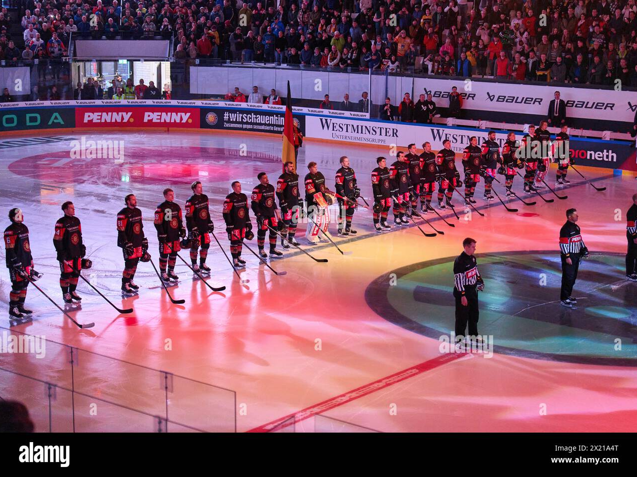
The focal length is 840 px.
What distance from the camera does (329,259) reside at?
16375 millimetres

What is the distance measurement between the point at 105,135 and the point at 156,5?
8.19 m

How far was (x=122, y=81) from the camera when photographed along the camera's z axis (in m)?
34.6

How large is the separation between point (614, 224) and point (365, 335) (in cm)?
915

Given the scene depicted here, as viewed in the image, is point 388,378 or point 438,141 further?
point 438,141

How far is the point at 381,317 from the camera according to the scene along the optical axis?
1307cm

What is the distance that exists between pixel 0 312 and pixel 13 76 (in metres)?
21.1

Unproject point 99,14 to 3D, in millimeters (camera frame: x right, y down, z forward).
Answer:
(-9411, -9615, 36097)

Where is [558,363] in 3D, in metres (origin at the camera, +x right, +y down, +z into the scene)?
(3.19, 1.67, 11.20)

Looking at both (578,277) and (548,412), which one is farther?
(578,277)

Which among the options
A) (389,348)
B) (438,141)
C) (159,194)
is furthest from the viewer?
(438,141)

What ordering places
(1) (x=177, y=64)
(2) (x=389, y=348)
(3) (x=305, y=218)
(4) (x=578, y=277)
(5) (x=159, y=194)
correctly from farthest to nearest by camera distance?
(1) (x=177, y=64) → (5) (x=159, y=194) → (3) (x=305, y=218) → (4) (x=578, y=277) → (2) (x=389, y=348)

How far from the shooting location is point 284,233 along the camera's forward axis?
55.1ft

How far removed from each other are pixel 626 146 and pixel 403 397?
17261 mm

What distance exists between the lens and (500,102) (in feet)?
94.8

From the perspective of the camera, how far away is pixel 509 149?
21.6 m

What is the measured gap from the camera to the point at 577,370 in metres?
11.0

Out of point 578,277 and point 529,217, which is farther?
point 529,217

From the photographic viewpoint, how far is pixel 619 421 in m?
9.48

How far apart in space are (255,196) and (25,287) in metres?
4.65

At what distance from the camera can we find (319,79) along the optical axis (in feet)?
107

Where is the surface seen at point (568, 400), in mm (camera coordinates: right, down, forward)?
(2987, 1935, 10038)
